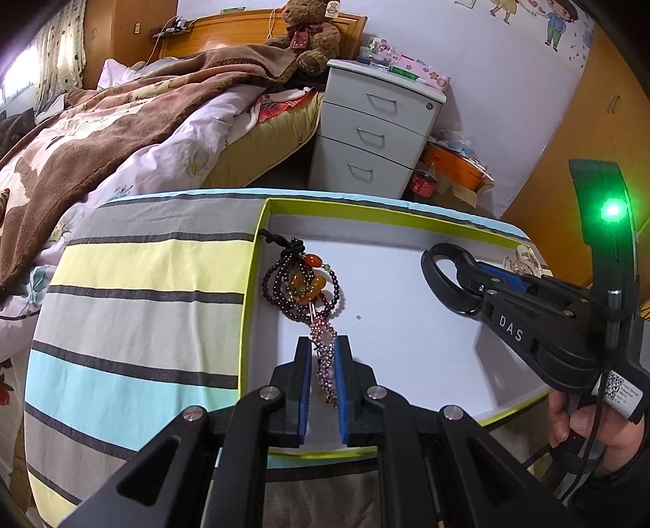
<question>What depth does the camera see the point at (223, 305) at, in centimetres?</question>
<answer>14.1 centimetres</answer>
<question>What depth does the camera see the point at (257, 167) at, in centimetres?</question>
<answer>62.9 centimetres</answer>
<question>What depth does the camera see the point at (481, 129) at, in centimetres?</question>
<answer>85.7 centimetres</answer>
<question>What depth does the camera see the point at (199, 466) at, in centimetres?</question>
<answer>4.7 centimetres</answer>
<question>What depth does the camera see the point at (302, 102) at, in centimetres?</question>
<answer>68.4 centimetres</answer>
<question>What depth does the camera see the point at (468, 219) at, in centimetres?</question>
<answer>25.2 centimetres</answer>
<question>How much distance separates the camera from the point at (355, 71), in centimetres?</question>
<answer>57.7 centimetres</answer>
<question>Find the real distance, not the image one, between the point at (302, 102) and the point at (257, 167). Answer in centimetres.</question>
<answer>31.2 centimetres</answer>
